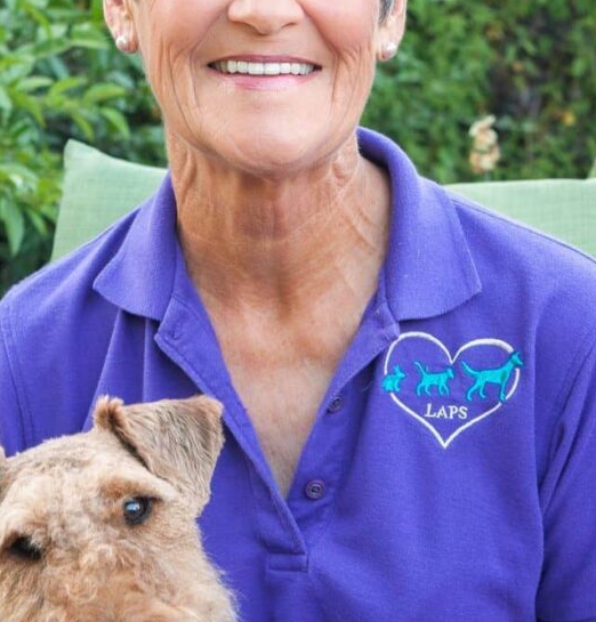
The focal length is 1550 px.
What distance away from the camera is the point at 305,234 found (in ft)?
8.31

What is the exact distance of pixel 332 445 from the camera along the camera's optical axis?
2.39 meters

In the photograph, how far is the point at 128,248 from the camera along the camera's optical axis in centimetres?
264

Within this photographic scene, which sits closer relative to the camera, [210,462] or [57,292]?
[210,462]

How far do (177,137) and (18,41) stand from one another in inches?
76.1

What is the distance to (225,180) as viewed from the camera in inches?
98.0

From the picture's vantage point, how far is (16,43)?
433 centimetres

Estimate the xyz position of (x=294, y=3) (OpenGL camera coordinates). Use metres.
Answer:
(-0.01, 0.46, -2.32)

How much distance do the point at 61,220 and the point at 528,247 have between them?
1318 mm

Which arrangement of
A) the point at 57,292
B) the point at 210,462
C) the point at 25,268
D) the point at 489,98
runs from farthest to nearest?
the point at 489,98 > the point at 25,268 > the point at 57,292 > the point at 210,462

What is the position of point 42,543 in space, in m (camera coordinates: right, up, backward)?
(-0.32, -0.30, -1.95)

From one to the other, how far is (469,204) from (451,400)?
43 centimetres

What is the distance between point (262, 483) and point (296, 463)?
9 cm

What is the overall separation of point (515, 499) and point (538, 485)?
0.04 m

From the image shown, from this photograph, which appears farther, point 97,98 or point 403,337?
point 97,98

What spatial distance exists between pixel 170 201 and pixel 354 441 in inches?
21.9

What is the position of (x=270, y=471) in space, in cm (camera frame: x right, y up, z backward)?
(-4, -25, -236)

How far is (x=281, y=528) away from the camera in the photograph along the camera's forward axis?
7.71 ft

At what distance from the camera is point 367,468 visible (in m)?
2.38

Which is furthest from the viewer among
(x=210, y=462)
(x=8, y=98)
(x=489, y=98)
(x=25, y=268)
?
(x=489, y=98)

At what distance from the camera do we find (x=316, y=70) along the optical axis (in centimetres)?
238

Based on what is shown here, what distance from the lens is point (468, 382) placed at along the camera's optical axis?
2.42m

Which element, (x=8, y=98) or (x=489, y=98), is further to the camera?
(x=489, y=98)
